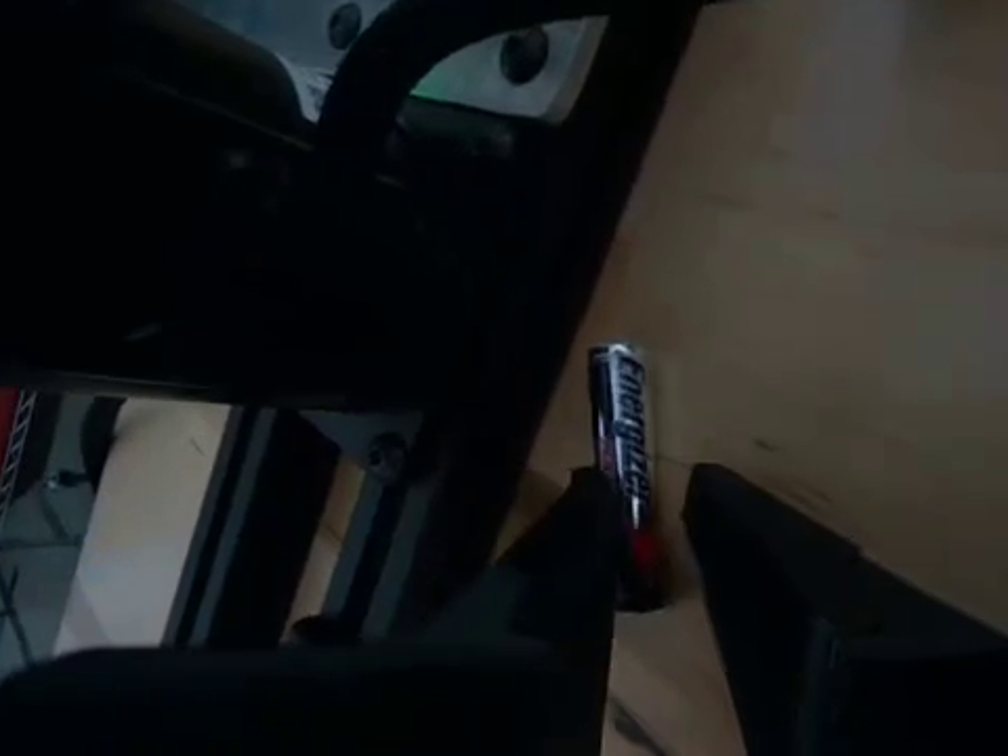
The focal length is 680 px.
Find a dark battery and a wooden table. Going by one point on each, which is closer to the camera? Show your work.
Dark battery: at (624, 431), depth: about 11.0 cm
Wooden table: at (960, 250), depth: about 8.6 cm
Compare the depths: 8.6 < 11.0
Closer: wooden table
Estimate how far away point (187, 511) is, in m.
0.202
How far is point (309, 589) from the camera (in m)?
0.164
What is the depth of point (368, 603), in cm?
13.3
